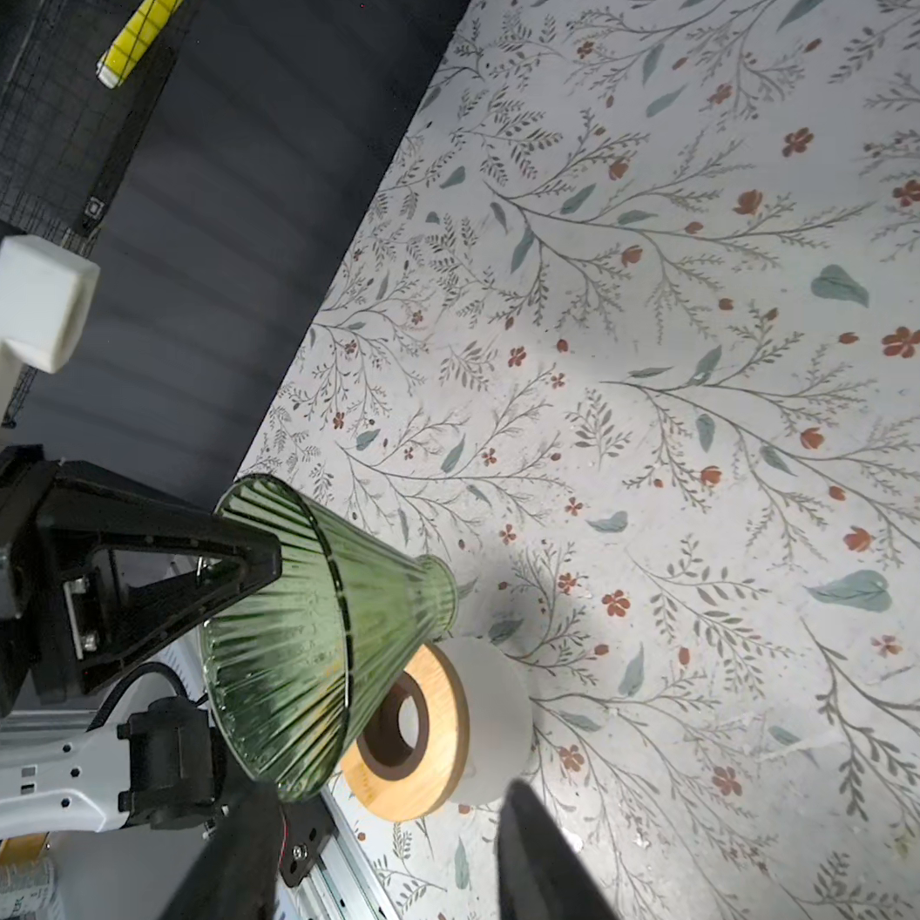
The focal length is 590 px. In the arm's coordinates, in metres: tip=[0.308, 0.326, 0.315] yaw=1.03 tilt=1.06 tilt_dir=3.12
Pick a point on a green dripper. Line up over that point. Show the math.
Green dripper: at (350, 629)
Where the gripper would land: (766, 754)
Gap right in the image ≈ -0.053 m
Gap up in the image ≈ 0.038 m
Image right, in the arm's axes = (cos(yaw), sin(yaw)) = (cos(1.03), sin(1.03)) = (0.515, 0.857)
Image up, in the arm's axes = (-sin(yaw), cos(yaw)) = (-0.857, 0.515)
Move = gap right · image right + gap up · image up = -0.053 · (0.515, 0.857) + 0.038 · (-0.857, 0.515) = (-0.060, -0.026) m
Target = tip + move = (0.308, 0.326) + (-0.060, -0.026) = (0.248, 0.300) m
Distance to move = √((-0.060)² + (-0.026)²) = 0.065 m
Lined up before moving (within 0.02 m)? 0.065 ≥ 0.02, so no
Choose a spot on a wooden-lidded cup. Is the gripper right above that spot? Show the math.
Wooden-lidded cup: at (494, 693)
Where the gripper would land: (766, 754)
Gap right in the image ≈ -0.130 m
Gap up in the image ≈ 0.033 m
Image right, in the arm's axes = (cos(yaw), sin(yaw)) = (cos(1.03), sin(1.03)) = (0.515, 0.857)
Image up, in the arm's axes = (-sin(yaw), cos(yaw)) = (-0.857, 0.515)
Move = gap right · image right + gap up · image up = -0.130 · (0.515, 0.857) + 0.033 · (-0.857, 0.515) = (-0.095, -0.094) m
Target = tip + move = (0.308, 0.326) + (-0.095, -0.094) = (0.213, 0.232) m
Distance to move = √((-0.095)² + (-0.094)²) = 0.134 m
Lined up (within 0.02 m)? 0.134 ≥ 0.02, so no
